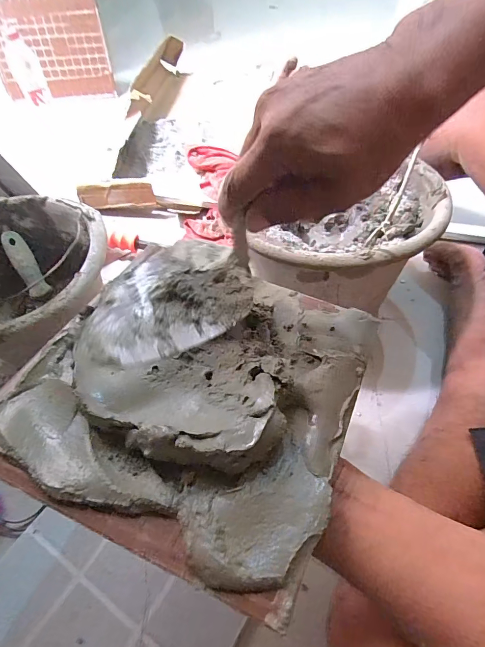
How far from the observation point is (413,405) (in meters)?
0.492

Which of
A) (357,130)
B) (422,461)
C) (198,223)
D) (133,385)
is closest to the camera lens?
(357,130)

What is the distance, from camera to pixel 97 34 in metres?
1.050

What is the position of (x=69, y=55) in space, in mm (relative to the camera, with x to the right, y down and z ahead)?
(-475, -740, 1083)

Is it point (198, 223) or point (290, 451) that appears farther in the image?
point (198, 223)

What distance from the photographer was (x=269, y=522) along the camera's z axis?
23.1 centimetres

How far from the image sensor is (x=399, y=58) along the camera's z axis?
0.685ft

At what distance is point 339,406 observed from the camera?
0.919ft

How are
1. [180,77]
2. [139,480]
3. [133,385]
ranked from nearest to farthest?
[139,480] → [133,385] → [180,77]

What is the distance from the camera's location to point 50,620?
37.1 centimetres

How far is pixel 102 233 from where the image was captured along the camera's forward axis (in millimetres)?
491

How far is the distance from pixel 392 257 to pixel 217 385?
244mm

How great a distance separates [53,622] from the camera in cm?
37.0

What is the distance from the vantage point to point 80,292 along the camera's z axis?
0.442 meters

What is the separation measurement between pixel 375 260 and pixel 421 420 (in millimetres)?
229

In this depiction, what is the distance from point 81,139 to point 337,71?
1.163 m

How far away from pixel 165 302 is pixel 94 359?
6.8cm

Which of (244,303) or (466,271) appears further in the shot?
(466,271)

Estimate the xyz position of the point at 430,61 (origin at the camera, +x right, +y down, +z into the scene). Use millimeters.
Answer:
(102, -141, 203)

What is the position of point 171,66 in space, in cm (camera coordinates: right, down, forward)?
(-21.9, -79.5, 119.9)

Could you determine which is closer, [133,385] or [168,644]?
[133,385]

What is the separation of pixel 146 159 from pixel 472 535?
900mm

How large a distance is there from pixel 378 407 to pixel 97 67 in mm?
1183
